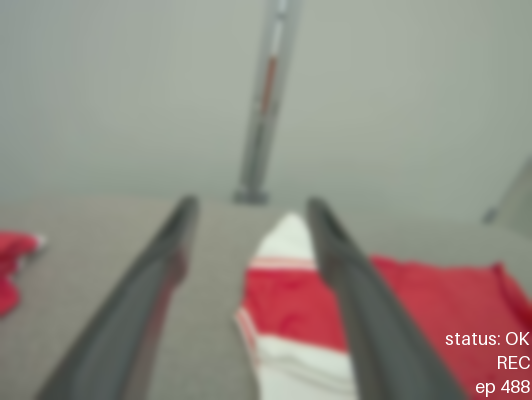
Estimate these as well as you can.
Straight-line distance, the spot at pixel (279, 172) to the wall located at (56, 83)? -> 61.9 cm.
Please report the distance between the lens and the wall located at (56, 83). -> 57.7 cm.
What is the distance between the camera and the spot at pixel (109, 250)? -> 33.4 cm.
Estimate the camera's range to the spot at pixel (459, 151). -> 92.3 cm.
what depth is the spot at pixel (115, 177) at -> 72.5 cm.
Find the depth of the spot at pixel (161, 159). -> 72.9 cm.
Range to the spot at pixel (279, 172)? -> 82.8 cm.
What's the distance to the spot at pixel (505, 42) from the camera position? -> 75.4 cm.
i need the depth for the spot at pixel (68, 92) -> 59.2 cm.
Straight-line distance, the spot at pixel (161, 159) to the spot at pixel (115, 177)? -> 14.3 cm.
